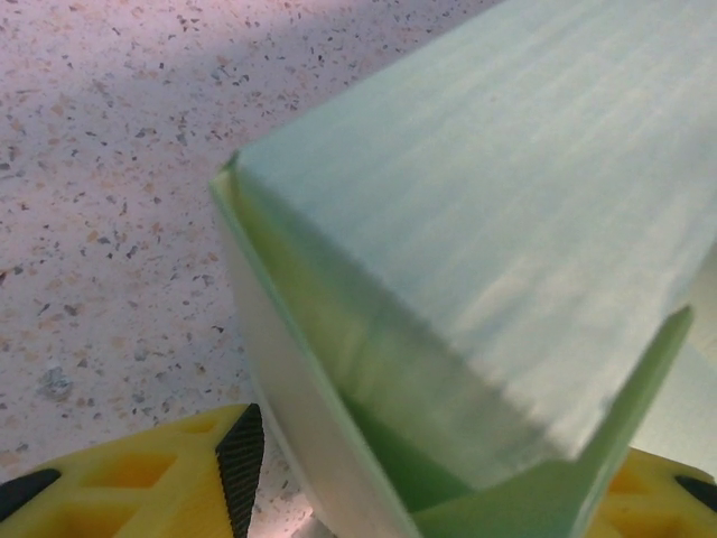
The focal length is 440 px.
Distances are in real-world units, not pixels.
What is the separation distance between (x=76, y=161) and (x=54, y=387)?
0.212ft

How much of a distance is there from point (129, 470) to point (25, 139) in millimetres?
107

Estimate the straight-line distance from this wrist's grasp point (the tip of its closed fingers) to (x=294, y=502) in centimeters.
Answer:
5.0

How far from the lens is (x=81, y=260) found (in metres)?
0.122

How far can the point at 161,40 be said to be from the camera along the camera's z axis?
0.146 m

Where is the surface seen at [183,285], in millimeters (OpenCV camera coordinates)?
(-52, 5, 129)

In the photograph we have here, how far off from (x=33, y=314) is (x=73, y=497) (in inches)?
3.07

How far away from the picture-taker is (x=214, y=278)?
133 mm

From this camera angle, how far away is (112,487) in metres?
0.062

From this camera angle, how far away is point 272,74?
157mm

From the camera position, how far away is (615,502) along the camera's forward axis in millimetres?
56

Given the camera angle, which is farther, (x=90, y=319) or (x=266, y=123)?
(x=266, y=123)

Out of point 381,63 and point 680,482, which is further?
point 381,63

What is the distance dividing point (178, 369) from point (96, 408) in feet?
0.072

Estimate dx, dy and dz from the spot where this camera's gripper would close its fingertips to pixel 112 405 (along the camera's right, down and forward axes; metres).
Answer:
(-0.067, 0.002, 0.023)

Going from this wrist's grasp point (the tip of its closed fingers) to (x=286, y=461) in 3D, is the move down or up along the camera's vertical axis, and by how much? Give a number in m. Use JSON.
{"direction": "down", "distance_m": 0.022}

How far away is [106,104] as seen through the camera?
135 millimetres

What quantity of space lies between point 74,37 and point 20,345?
9.6cm

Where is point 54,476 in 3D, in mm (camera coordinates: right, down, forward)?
(-44, 30, 62)

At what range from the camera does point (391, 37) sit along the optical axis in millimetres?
179

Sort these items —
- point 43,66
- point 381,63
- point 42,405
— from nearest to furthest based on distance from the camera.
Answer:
point 42,405 < point 43,66 < point 381,63

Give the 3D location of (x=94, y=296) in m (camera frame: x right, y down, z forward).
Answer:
(-0.074, 0.008, 0.121)

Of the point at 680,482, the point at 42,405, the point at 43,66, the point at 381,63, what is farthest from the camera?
the point at 381,63

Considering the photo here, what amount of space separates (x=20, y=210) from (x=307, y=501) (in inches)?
4.54

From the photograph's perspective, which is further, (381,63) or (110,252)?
(381,63)

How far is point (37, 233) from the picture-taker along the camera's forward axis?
12.0 cm

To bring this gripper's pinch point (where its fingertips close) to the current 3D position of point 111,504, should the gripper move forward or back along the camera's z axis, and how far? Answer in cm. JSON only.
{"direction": "back", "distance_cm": 3.6}
